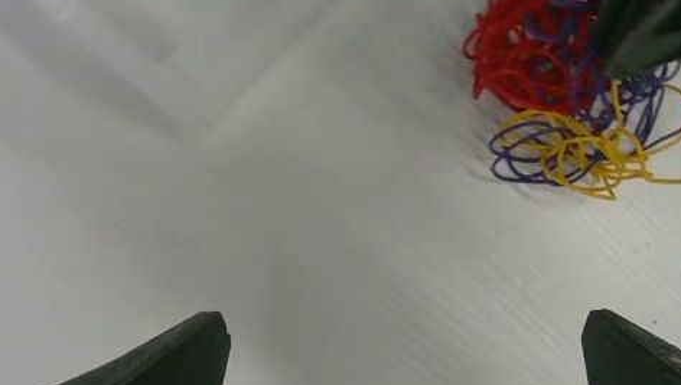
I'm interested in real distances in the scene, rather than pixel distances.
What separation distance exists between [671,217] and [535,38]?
0.112 metres

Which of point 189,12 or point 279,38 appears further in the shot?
point 189,12

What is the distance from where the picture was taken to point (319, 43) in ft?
0.964

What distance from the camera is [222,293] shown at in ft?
0.948

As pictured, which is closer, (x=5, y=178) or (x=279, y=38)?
(x=279, y=38)

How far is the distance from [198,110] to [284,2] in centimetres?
5.5

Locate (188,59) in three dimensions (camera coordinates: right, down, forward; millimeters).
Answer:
(-57, -50, 250)

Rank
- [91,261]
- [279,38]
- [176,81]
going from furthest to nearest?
[91,261]
[279,38]
[176,81]

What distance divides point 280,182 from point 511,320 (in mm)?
125

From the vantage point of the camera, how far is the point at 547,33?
0.836 ft

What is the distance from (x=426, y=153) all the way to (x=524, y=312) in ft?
0.289

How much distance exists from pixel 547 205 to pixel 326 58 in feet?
0.404

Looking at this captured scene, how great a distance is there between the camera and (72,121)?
29.5 cm

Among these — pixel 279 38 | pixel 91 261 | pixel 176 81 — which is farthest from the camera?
pixel 91 261

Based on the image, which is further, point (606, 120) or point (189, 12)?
point (189, 12)

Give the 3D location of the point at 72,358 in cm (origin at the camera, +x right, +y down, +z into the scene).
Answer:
(-11.9, 7.5, 29.0)

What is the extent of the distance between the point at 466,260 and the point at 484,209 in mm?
25

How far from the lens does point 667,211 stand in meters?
0.284

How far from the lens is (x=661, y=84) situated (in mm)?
284

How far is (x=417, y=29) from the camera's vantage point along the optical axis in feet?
0.960

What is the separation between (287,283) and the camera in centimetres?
28.8

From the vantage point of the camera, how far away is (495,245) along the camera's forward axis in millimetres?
286

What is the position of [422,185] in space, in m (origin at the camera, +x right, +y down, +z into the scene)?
(0.038, -0.003, 0.289)
